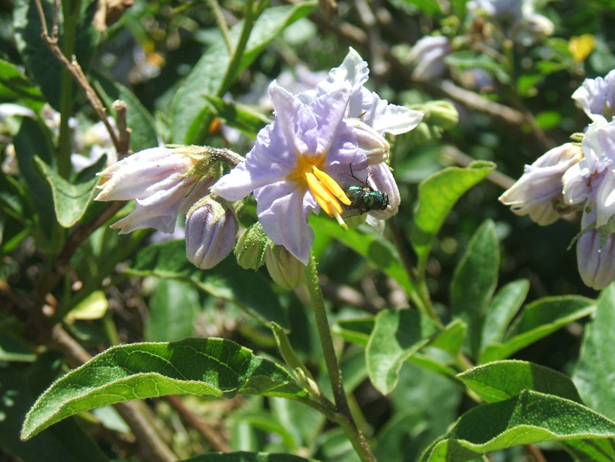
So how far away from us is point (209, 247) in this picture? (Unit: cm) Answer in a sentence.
The distance from the camera to point (209, 247) is 19.8 cm.
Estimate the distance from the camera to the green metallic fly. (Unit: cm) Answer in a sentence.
From where the picture was taken, the green metallic fly is about 19.7 cm away.
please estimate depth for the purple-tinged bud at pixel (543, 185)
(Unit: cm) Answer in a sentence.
The range from the camera to the purple-tinged bud at pixel (543, 185) is 21.3 cm.
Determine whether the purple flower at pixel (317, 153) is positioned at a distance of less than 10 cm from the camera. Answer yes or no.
no
